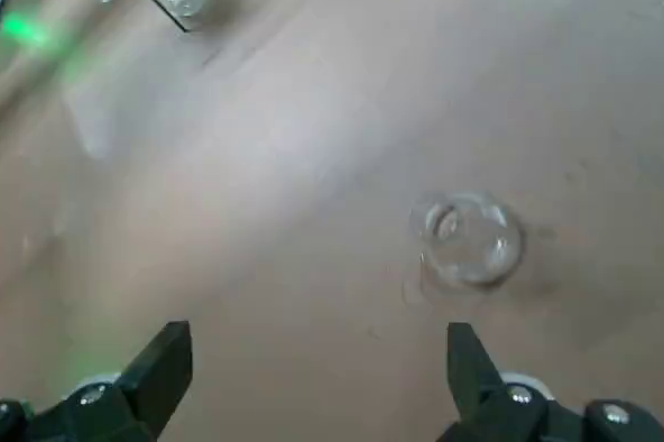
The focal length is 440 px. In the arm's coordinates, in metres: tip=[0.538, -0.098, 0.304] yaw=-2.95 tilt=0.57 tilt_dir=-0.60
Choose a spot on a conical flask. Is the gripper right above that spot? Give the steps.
Conical flask: pixel (470, 237)
Where the gripper would land: (468, 307)
Error right in the image ≈ 0.008 m
Error up in the image ≈ 0.067 m
Image right, in the arm's axes = (cos(yaw), sin(yaw)) = (cos(-2.95), sin(-2.95)) = (-0.982, -0.190)
Image up, in the arm's axes = (-sin(yaw), cos(yaw)) = (0.190, -0.982)
Move = error right × image right + error up × image up = 0.008 × (-0.982, -0.190) + 0.067 × (0.190, -0.982) = (0.005, -0.067) m
New position = tip + move = (0.538, -0.098) + (0.005, -0.067) = (0.543, -0.165) m
Length of the move = √(0.005² + (-0.067)²) = 0.067 m
Lined up (within 0.02 m)? 0.067 ≥ 0.02, so no
